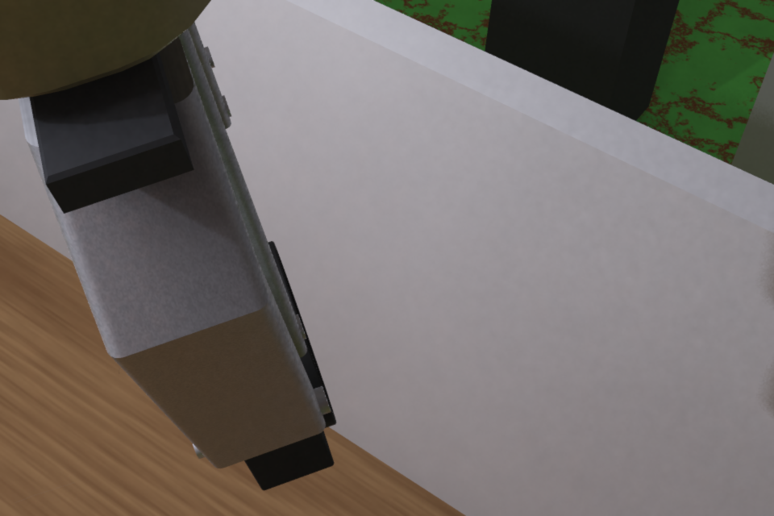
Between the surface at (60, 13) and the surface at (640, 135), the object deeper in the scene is the surface at (640, 135).
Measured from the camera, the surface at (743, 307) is 35.4 cm away.
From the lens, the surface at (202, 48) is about 20.2 cm away.
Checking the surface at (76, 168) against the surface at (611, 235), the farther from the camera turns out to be the surface at (611, 235).
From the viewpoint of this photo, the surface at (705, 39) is 197.9 cm away.
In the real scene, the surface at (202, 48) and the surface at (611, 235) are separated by 20.2 cm, point to point.
